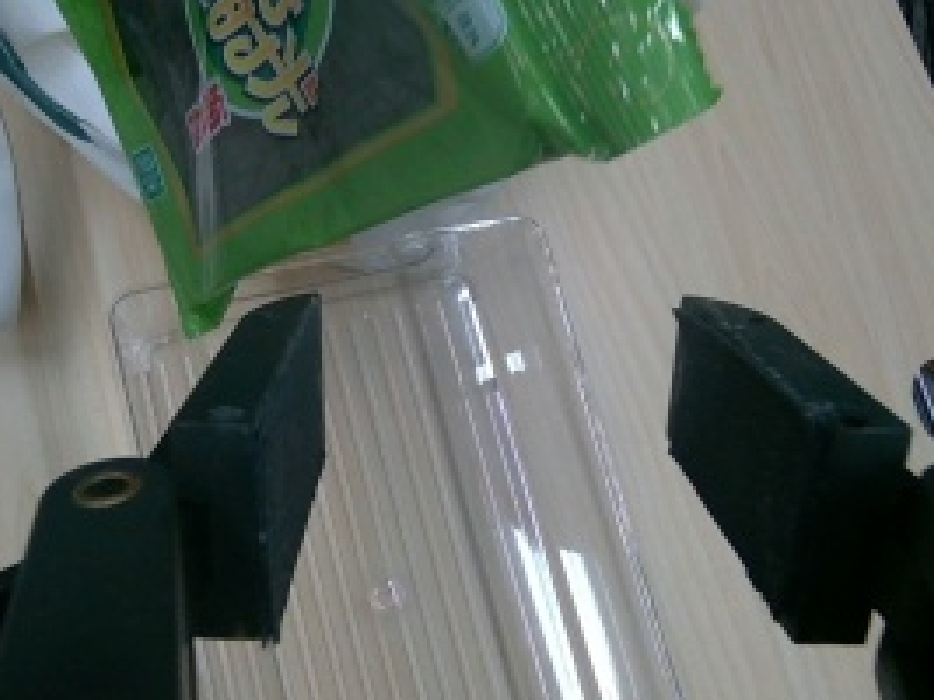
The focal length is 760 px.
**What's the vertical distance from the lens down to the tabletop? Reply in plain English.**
The camera is at 32.9 centimeters.

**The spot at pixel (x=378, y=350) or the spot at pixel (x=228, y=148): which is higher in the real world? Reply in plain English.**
It's the spot at pixel (x=228, y=148).

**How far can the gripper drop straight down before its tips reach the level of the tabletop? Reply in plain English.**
The drop is 22.4 centimeters.

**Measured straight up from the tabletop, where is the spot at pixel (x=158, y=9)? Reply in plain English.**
Its height is 17.0 centimeters.

